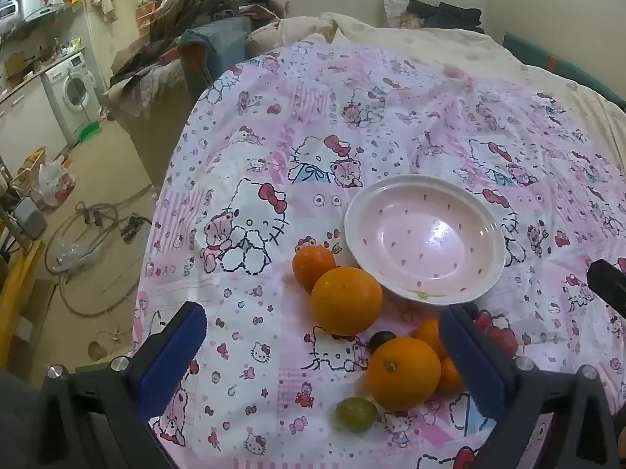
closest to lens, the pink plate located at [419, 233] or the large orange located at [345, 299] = The large orange
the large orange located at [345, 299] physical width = 6.3 cm
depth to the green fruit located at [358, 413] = 17.3 cm
